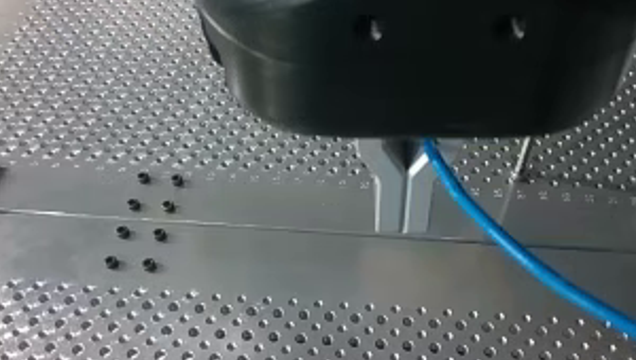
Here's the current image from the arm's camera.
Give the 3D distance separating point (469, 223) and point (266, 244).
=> 17.4 centimetres
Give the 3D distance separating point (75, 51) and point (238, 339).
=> 39.8 centimetres
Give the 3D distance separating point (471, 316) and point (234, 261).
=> 19.4 centimetres
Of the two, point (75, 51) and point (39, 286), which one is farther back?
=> point (75, 51)
